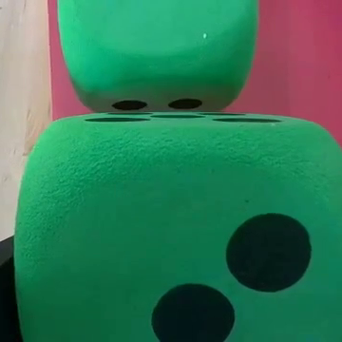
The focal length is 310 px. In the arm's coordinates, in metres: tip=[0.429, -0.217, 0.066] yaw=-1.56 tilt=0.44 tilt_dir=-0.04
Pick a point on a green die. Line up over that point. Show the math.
Green die: at (189, 228)
Where the gripper would land: (177, 227)
Gap right in the image ≈ -0.003 m
Gap up in the image ≈ 0.004 m
Image right, in the arm's axes = (cos(yaw), sin(yaw)) = (cos(-1.56), sin(-1.56)) = (0.011, -1.000)
Image up, in the arm's axes = (-sin(yaw), cos(yaw)) = (1.000, 0.011)
Move = gap right × image right + gap up × image up = -0.003 × (0.011, -1.000) + 0.004 × (1.000, 0.011) = (0.004, 0.003) m
Target = tip + move = (0.429, -0.217) + (0.004, 0.003) = (0.433, -0.214) m
Distance to move = √(0.004² + 0.003²) = 0.005 m
Lined up before moving (within 0.02 m)? 0.005 < 0.02, so yes
